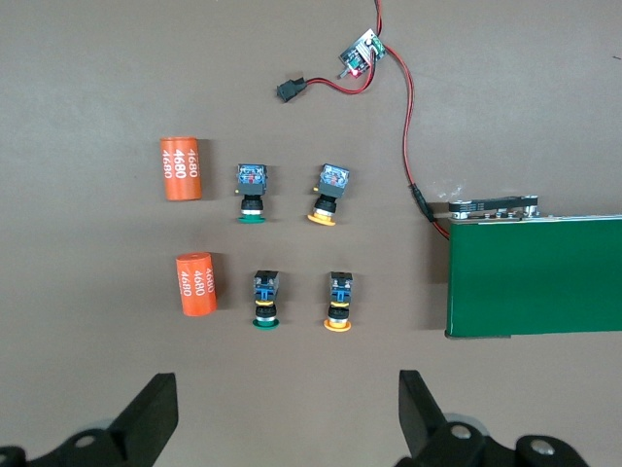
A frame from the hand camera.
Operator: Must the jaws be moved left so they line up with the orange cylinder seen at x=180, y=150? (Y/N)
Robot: Y
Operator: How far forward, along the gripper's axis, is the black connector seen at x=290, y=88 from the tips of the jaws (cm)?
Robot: It's 33.7 centimeters.
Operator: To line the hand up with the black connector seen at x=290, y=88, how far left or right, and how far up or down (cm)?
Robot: About 2.1 centimeters to the left and 22.5 centimeters up.
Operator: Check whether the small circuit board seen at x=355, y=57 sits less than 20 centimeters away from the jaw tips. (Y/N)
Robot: N
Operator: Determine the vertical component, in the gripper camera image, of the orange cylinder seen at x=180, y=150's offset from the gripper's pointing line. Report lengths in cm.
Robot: The orange cylinder seen at x=180, y=150 is 14.4 centimeters up.
